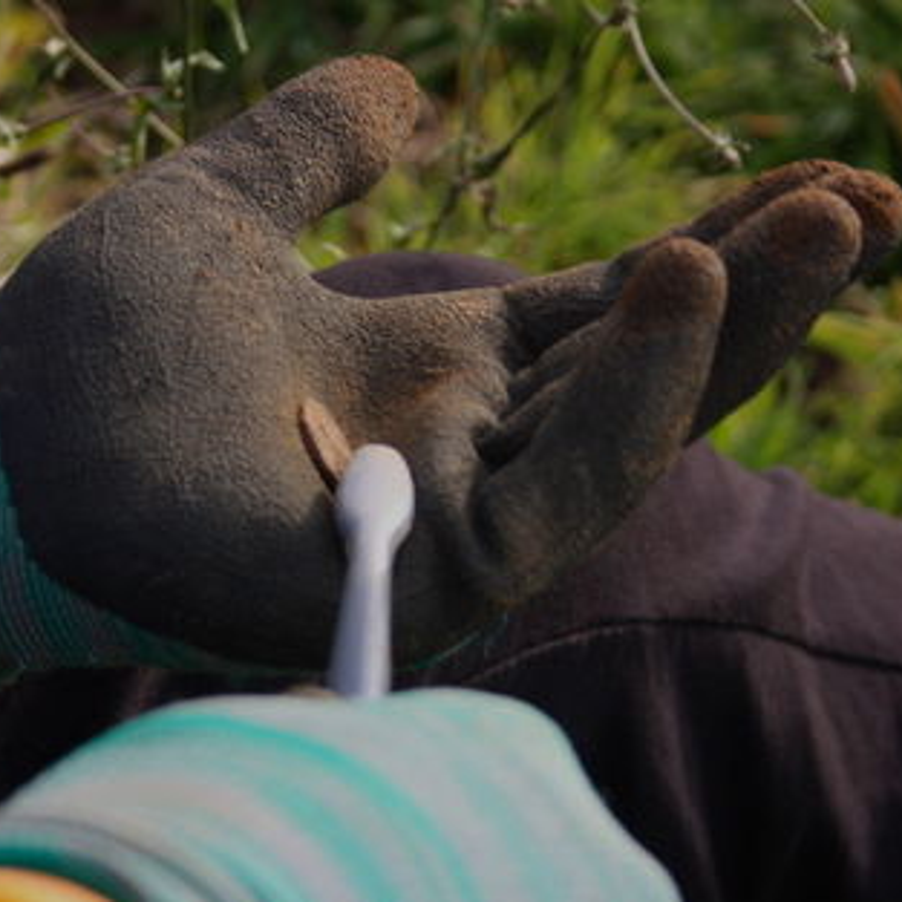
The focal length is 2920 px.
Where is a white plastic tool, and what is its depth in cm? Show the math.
Location: (370, 566)
Opposite edges: (358, 695), (381, 445)
Size in pixels = √((381 − 358)² + (695 − 445)²) = 251 px
Actual size ≈ 5.0 cm
Distance from the camera = focal length × actual size / size in pixels = 2920 × 5.0 / 251 = 58.2 cm
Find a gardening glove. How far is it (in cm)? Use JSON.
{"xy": [275, 378], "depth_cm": 63.3}
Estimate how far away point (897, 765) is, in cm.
74.6
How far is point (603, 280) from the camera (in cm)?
65.4
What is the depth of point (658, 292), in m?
0.581
